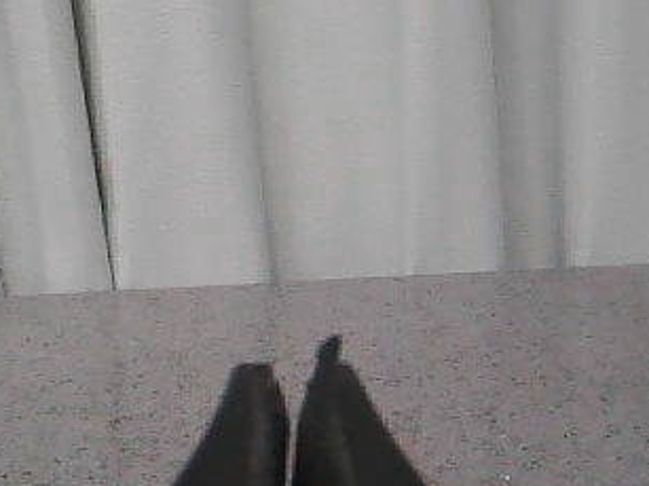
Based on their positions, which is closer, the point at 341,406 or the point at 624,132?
the point at 341,406

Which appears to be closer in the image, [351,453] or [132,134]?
[351,453]

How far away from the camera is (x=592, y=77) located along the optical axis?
674 mm

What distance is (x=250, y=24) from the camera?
67.0 centimetres

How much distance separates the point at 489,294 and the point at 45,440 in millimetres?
290

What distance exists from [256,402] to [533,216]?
0.63 meters

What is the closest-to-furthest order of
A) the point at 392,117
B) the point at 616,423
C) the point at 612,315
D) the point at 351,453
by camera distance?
the point at 351,453, the point at 616,423, the point at 612,315, the point at 392,117

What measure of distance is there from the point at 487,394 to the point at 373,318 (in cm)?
11.4

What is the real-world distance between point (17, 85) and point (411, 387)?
310 millimetres

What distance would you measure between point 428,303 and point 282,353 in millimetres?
110

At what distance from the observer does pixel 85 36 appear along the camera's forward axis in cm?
64.7

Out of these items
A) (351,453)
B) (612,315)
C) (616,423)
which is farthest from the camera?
(612,315)

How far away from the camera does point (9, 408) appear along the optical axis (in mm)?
538

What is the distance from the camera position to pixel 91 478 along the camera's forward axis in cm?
47.3

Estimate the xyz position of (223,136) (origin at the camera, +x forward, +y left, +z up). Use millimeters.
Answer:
(664, 65, 68)

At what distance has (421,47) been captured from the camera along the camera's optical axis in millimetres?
649

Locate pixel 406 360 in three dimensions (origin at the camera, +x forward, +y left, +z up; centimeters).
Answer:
(57.6, -4.5, -6.3)

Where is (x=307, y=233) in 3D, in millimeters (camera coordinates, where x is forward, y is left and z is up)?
(718, 12, 7)

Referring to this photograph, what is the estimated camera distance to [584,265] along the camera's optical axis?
71.1cm

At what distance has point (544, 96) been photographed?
696mm

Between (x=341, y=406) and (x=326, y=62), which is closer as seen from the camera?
(x=341, y=406)

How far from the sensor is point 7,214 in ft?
2.22

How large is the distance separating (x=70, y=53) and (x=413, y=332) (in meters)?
0.27
